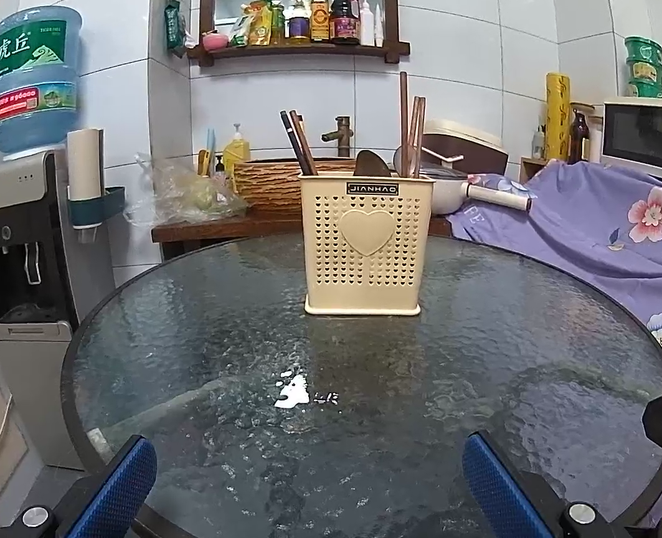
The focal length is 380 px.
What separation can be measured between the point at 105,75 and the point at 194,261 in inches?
27.30

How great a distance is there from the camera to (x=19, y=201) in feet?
2.118

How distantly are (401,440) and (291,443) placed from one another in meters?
0.078

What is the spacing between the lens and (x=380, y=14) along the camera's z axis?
1176mm

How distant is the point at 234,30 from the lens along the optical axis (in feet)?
3.661

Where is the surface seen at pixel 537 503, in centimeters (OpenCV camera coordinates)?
(5.0, 5.2, 6.7)

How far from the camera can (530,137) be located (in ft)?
4.484

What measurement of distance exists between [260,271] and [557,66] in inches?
61.71

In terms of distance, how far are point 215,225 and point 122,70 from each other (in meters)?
0.534

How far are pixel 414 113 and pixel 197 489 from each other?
1.500 feet

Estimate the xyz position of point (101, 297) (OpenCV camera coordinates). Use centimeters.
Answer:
(-64.0, 6.2, 93.2)

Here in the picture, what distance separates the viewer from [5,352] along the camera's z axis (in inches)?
29.32

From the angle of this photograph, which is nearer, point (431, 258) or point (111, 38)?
point (431, 258)

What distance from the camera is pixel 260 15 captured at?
1.097 meters

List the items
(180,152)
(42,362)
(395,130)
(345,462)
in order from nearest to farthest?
(345,462), (42,362), (180,152), (395,130)

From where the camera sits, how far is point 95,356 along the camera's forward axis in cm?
33.5

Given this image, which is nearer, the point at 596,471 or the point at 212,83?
the point at 596,471

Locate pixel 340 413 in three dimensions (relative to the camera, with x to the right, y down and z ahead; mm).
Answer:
(8, 108, 275)

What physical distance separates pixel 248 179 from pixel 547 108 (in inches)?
44.60

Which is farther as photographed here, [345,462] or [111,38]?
[111,38]

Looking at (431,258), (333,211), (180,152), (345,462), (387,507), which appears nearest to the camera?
(387,507)

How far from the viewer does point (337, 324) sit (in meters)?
0.413

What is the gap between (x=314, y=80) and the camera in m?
1.267
